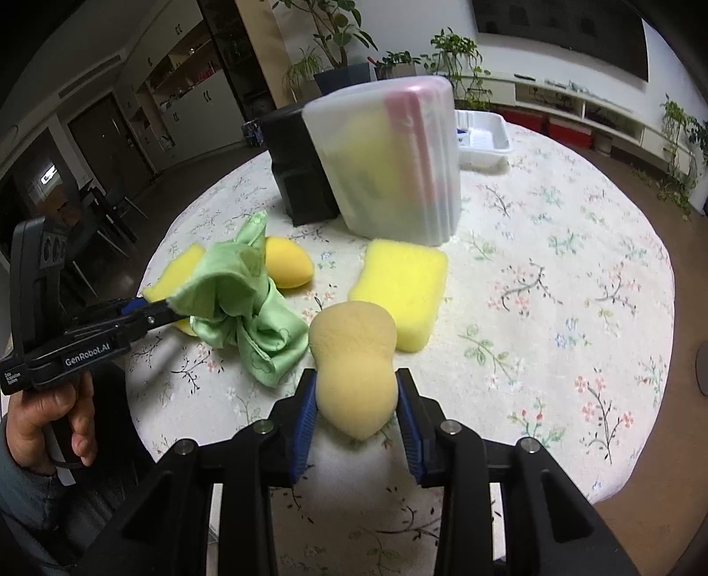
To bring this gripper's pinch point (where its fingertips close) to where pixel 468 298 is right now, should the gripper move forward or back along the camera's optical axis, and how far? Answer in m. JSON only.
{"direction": "forward", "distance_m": 0.040}

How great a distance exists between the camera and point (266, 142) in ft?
0.71

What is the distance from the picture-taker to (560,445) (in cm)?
10.0

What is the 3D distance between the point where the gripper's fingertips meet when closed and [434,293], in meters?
0.07

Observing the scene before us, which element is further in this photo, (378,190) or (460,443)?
(378,190)

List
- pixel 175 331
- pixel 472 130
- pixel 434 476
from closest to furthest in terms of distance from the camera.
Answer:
pixel 434 476 → pixel 175 331 → pixel 472 130

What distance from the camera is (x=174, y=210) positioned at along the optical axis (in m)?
1.84

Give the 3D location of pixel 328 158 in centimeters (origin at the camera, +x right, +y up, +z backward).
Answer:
(-1.9, 11.1, -18.1)

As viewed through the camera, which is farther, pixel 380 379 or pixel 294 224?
pixel 294 224

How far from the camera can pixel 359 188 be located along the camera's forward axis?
0.19 metres

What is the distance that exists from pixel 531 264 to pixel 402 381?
0.474 feet

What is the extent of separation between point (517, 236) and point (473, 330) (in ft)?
0.34

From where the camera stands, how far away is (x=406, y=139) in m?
0.14

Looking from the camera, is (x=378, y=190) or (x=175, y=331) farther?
(x=175, y=331)

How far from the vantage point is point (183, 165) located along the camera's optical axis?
3005 mm

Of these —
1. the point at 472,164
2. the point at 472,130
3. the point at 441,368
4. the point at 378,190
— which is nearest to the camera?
the point at 441,368

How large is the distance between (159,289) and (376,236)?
0.18 meters

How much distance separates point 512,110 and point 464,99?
0.38m

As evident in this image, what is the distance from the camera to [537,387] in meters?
0.12

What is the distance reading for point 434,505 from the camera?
0.337ft

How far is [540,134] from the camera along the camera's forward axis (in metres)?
0.31

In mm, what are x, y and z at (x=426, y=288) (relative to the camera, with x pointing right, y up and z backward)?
(41, 11, -151)

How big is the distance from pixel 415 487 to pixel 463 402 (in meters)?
0.05

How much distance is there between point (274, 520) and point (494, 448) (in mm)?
120

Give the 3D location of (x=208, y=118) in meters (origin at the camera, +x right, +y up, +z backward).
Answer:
(-1.675, 2.157, -2.205)

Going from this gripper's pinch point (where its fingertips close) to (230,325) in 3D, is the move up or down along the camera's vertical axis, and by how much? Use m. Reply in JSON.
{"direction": "up", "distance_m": 0.027}

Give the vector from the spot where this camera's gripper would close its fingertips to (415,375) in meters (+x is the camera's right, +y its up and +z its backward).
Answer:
(0.033, -0.001, -0.019)
